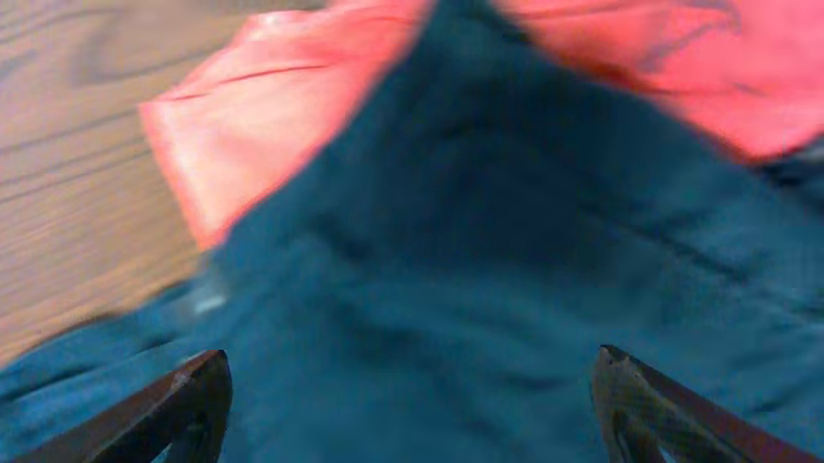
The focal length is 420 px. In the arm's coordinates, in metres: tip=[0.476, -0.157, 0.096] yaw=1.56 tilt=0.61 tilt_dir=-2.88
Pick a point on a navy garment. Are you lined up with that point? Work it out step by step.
Navy garment: at (516, 226)
Where the gripper would land, going straight down: (440, 347)
Offset right in the picture ≈ 0.030 m
Offset up in the picture ≈ 0.046 m
Picture right, in the arm's axes = (cos(yaw), sin(yaw)) = (cos(1.56), sin(1.56)) = (0.011, 1.000)
Picture up, in the arm's axes = (-sin(yaw), cos(yaw)) = (-1.000, 0.011)
Move = offset right × picture right + offset up × picture up = 0.030 × (0.011, 1.000) + 0.046 × (-1.000, 0.011) = (-0.046, 0.031) m
Goal = tip + move = (0.476, -0.157) + (-0.046, 0.031) = (0.430, -0.126) m
Distance to move = √((-0.046)² + 0.031²) = 0.055 m
Lined up (within 0.02 m)? 0.055 ≥ 0.02, so no
